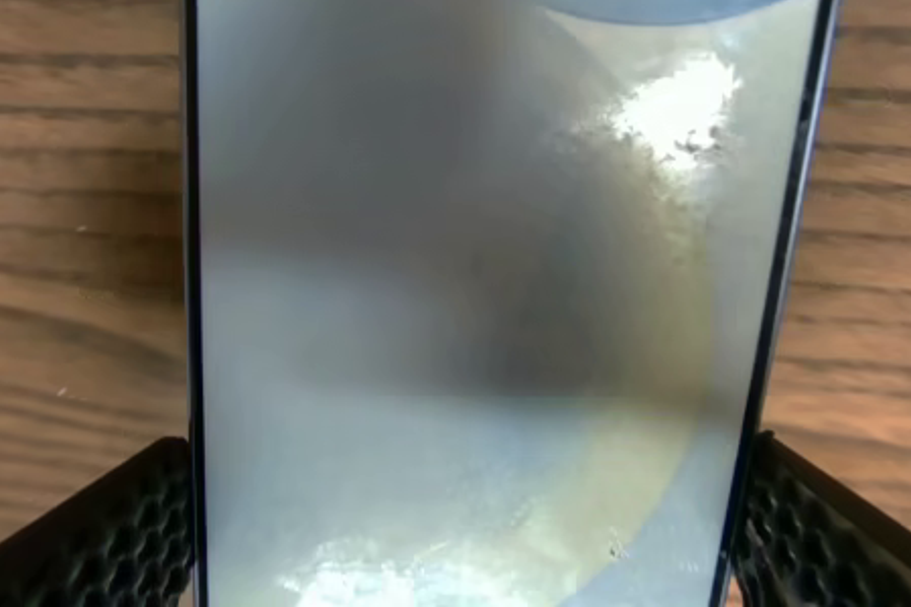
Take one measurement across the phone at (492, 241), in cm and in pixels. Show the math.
Real size ≈ 7.7 cm
Opposite edges: (187, 241), (792, 241)
Apparent size = 792 - 187 = 605 px
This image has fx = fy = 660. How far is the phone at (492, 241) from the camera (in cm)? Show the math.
Depth = focal length * real size / apparent size = 660 * 7.7 / 605 = 8.4 cm
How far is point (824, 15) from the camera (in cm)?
7.8
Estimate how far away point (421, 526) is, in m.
0.09
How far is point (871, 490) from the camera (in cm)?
12.1
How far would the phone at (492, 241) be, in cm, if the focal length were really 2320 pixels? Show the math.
Depth = focal length * real size / apparent size = 2320 * 7.7 / 605 = 29.5 cm
